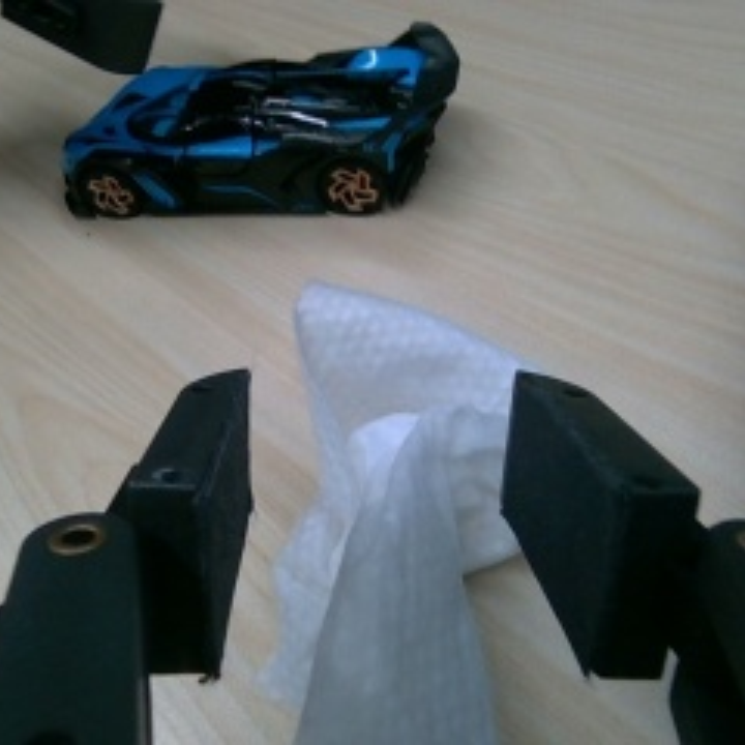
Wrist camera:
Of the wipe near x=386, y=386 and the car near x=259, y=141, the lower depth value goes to the wipe.
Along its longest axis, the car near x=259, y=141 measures 136 millimetres.
